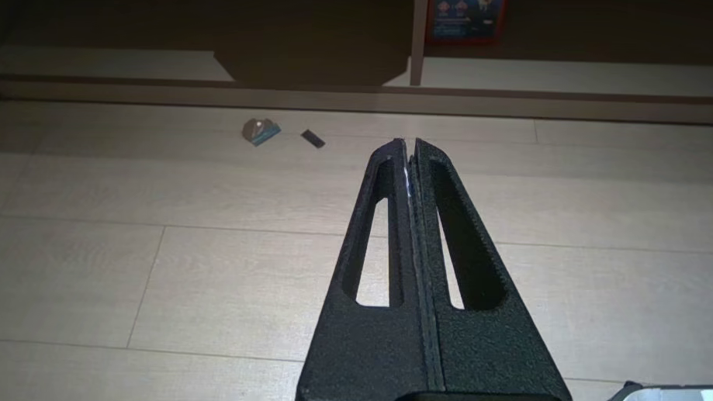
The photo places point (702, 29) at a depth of 90 centimeters.
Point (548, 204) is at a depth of 83 centimeters.
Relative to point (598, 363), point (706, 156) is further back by 16 centimeters.
